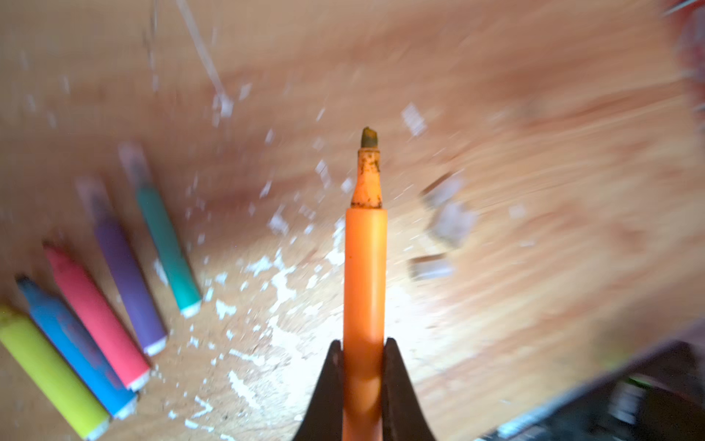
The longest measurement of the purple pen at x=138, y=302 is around 142 mm.
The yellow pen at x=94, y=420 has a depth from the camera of 180 mm.
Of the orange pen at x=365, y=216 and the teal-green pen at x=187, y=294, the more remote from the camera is the teal-green pen.
